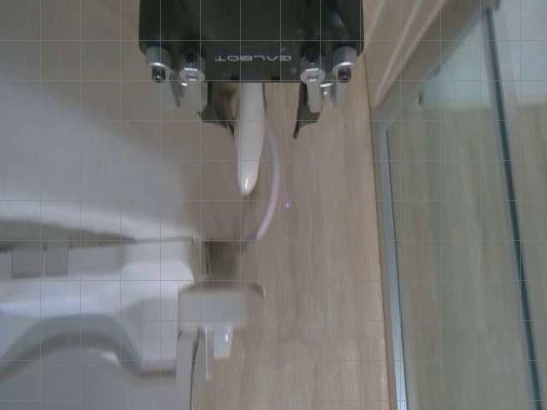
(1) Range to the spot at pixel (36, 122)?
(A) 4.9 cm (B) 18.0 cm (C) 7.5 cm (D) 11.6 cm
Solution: B
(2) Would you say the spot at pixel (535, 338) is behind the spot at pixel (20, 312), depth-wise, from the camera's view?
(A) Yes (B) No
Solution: B
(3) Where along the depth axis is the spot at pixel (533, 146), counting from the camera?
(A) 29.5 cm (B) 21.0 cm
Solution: A
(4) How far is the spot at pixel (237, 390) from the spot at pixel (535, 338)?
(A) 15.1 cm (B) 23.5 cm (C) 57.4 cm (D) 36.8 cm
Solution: C
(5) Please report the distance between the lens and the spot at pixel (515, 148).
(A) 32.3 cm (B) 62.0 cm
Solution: A
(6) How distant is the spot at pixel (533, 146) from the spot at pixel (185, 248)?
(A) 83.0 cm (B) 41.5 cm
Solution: B
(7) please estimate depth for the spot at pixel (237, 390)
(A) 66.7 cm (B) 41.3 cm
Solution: A
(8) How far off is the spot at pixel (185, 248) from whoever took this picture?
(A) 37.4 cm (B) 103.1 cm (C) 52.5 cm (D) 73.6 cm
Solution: A
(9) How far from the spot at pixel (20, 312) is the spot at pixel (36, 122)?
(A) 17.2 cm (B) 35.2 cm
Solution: B
